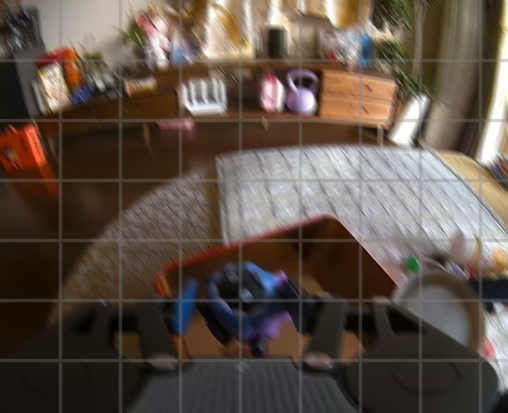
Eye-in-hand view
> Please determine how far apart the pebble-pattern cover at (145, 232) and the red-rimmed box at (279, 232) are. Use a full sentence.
The direct distance between the pebble-pattern cover at (145, 232) and the red-rimmed box at (279, 232) works out to 19.0 centimeters.
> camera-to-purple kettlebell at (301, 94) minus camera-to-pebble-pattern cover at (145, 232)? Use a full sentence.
Along the optical axis, the purple kettlebell at (301, 94) is offset behind the pebble-pattern cover at (145, 232) by 112.1 centimeters.
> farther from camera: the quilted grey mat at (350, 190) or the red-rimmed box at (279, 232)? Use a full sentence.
Of the quilted grey mat at (350, 190) and the red-rimmed box at (279, 232), the one sitting further away is the quilted grey mat.
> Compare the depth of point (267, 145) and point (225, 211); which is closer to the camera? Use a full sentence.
For point (267, 145) versus point (225, 211), closer to the camera is point (225, 211).
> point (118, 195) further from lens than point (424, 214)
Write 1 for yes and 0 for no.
1
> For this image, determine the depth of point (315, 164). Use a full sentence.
The distance between the camera and point (315, 164) comes out to 43.8 centimeters.
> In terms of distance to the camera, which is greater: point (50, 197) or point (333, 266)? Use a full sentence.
Between point (50, 197) and point (333, 266), the greater distance from the camera belongs to point (50, 197).
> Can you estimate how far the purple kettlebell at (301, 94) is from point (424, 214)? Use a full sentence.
The actual distance between point (424, 214) and the purple kettlebell at (301, 94) is close to 128.1 centimeters.
